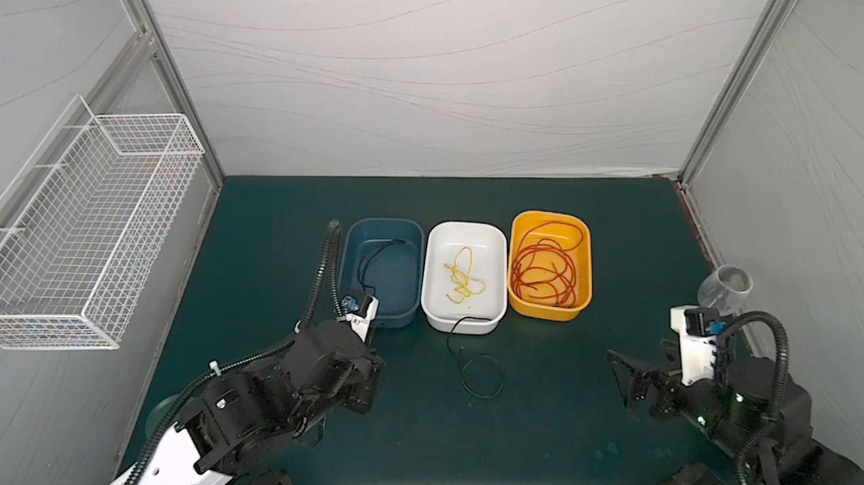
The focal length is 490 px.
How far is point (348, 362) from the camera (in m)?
0.504
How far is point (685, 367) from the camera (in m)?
0.591
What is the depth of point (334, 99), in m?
1.090
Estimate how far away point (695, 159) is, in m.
1.205
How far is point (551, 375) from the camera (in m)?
0.909
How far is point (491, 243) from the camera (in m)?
1.072
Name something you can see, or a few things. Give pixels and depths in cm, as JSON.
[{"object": "yellow cable", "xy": [460, 270], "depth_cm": 101.9}, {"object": "black cable", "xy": [395, 239], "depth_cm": 110.0}, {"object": "red cable", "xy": [543, 266], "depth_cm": 106.8}, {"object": "yellow plastic bin", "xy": [550, 252], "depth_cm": 109.8}]
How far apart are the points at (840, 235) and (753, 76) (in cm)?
39.3
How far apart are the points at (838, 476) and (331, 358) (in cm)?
51.1
